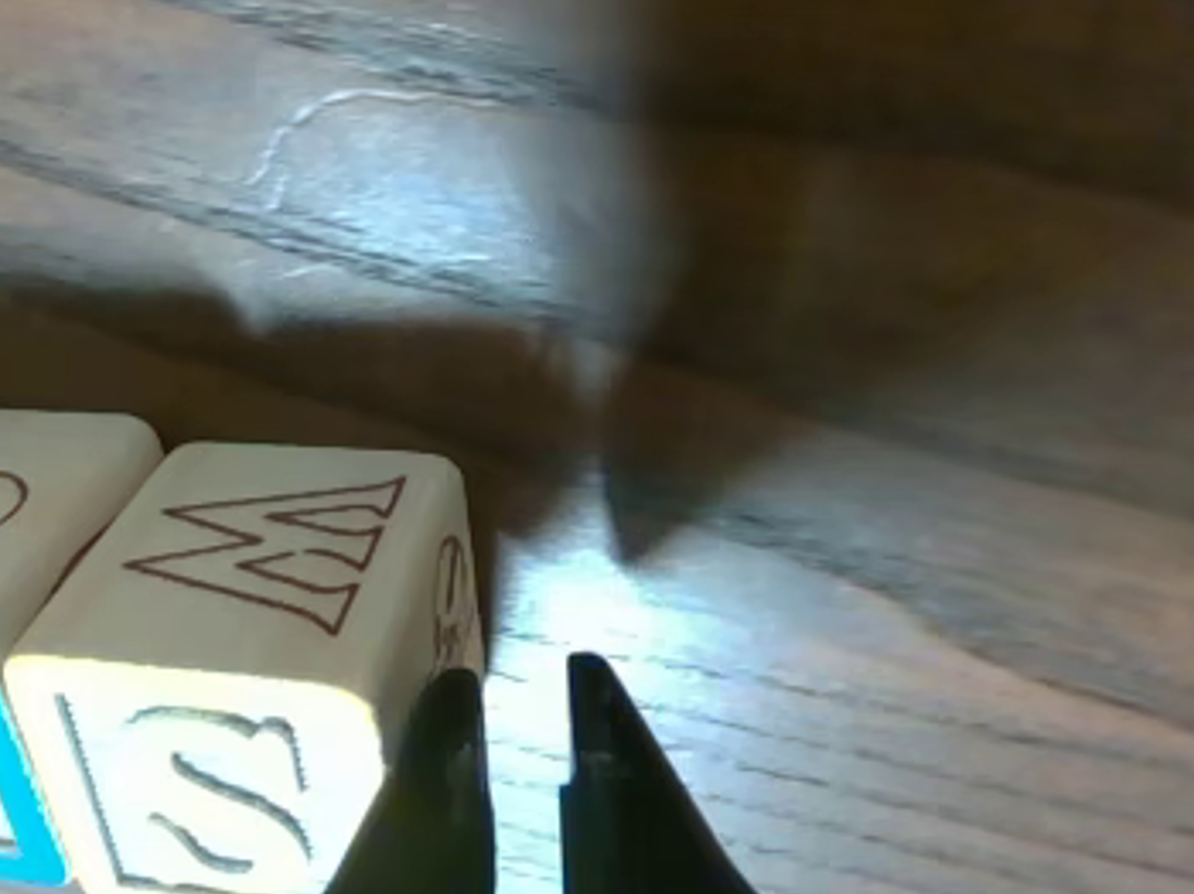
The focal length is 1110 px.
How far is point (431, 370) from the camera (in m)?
0.099
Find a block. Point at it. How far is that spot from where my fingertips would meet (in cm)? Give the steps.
Where the fingertips would meet: pixel (488, 756), depth ≈ 9.5 cm
Block: pixel (254, 622), depth ≈ 8.6 cm
Forward = object depth - fingertip depth = 8.6 - 9.5 = -0.9 cm
Right of the fingertips ≈ -1.8 cm
Down from the fingertips ≈ -1.4 cm
Total distance = √(forward² + right² + down²) = √((-0.9)² + (-1.8)² + (-1.4)²) = 2.5 cm
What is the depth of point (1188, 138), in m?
0.078
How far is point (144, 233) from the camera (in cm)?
9.8
